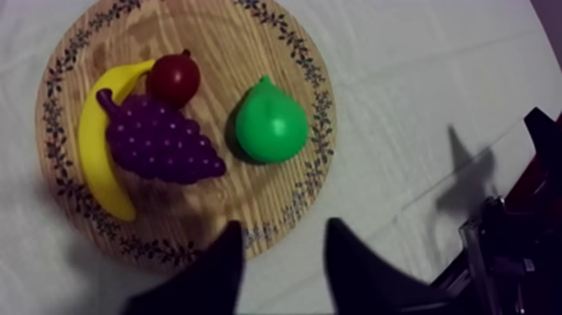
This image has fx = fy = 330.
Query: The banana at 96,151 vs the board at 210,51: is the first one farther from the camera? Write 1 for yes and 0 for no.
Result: 0
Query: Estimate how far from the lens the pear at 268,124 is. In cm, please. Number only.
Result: 28.5
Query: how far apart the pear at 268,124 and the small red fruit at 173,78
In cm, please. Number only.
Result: 9.7
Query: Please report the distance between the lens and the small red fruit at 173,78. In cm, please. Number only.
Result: 27.5
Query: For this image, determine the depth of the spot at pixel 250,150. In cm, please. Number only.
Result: 29.6
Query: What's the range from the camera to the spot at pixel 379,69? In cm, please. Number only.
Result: 41.4
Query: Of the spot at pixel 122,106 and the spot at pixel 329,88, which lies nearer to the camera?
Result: spot at pixel 122,106
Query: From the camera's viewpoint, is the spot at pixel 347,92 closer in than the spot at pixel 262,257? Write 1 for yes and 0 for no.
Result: 0
